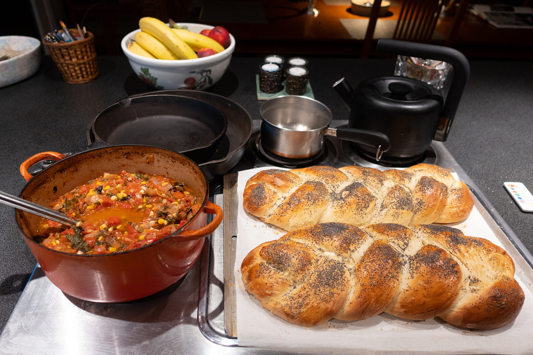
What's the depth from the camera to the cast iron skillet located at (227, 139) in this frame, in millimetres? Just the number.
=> 788
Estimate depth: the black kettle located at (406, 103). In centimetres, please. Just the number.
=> 69.6
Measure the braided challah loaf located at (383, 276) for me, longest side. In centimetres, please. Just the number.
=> 37.6
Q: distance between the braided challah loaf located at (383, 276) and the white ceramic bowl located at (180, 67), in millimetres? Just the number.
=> 611
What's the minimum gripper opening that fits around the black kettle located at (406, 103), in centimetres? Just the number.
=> 20.9
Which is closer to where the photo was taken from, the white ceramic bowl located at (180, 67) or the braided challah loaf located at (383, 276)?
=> braided challah loaf
